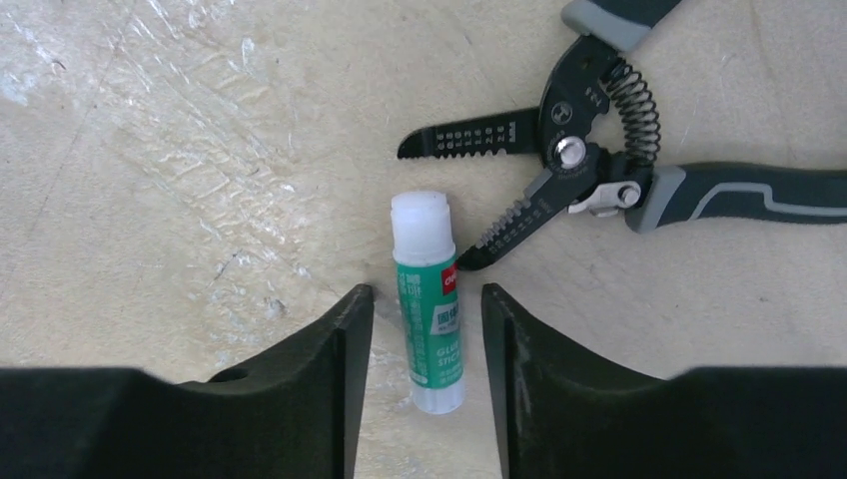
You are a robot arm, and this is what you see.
State the distance between the gripper fingertips and the glue stick at (424, 246). (in meters) 0.031
